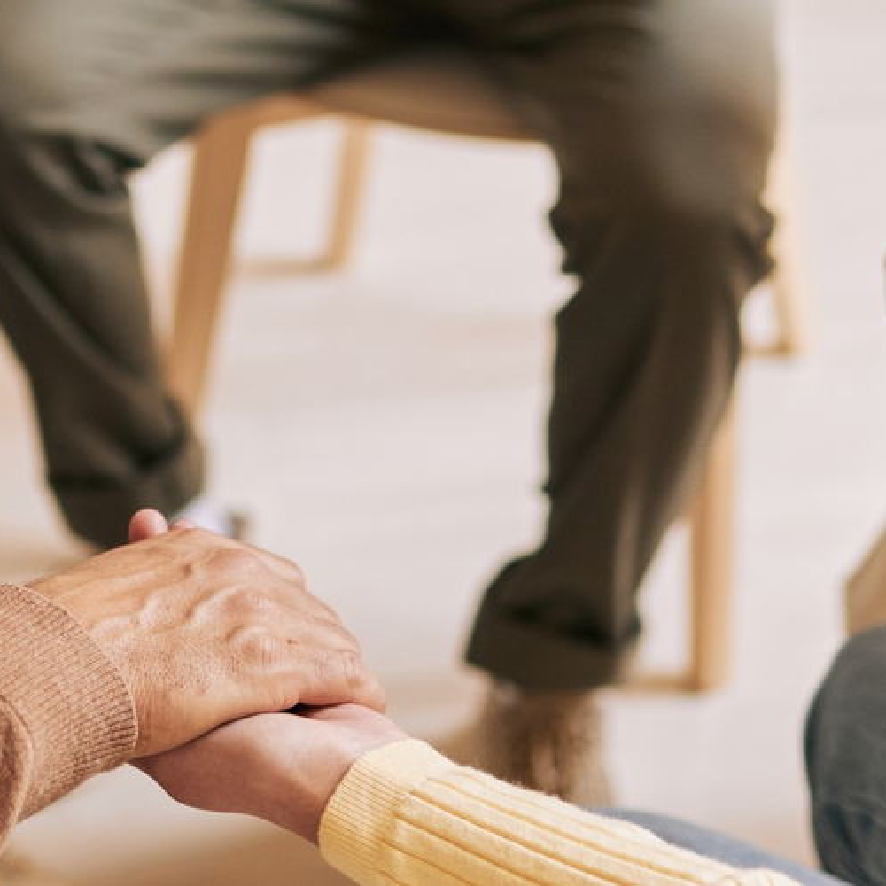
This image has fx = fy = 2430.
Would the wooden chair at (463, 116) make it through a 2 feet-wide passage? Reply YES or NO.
YES

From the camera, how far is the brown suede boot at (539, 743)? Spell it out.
Six feet

